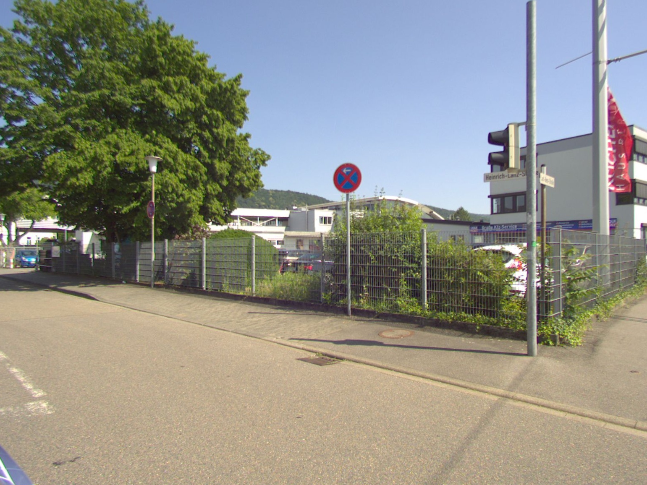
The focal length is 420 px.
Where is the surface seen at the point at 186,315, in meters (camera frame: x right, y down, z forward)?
(-3.16, 1.63, 9.64)

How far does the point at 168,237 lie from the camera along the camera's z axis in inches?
690

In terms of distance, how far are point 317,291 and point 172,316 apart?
338 cm

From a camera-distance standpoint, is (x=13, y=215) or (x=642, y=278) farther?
(x=13, y=215)

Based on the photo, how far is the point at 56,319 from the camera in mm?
9151

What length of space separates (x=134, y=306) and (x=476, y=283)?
875 centimetres

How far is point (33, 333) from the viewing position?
7.35m

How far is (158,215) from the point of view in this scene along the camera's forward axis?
639 inches

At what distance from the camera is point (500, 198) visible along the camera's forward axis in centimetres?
4303

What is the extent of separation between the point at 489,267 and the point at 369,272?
229cm

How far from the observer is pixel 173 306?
1086 cm

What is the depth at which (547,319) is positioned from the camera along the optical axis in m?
6.47

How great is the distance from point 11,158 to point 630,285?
19.4 metres

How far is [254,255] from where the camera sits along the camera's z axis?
499 inches

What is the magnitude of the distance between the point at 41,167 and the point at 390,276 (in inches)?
558

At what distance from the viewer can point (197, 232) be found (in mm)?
14912

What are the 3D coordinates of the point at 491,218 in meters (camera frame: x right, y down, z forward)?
(17.63, -2.44, 43.74)

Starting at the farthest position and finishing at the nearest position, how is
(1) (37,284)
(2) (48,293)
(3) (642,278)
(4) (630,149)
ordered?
(1) (37,284)
(2) (48,293)
(4) (630,149)
(3) (642,278)

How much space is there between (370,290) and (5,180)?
15456mm

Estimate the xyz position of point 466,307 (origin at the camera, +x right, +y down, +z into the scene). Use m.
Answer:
(2.33, 1.03, 6.82)

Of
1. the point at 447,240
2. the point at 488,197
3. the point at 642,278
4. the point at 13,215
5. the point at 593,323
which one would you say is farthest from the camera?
the point at 13,215

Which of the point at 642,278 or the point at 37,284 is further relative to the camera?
the point at 37,284

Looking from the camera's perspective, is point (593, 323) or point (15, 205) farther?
point (15, 205)
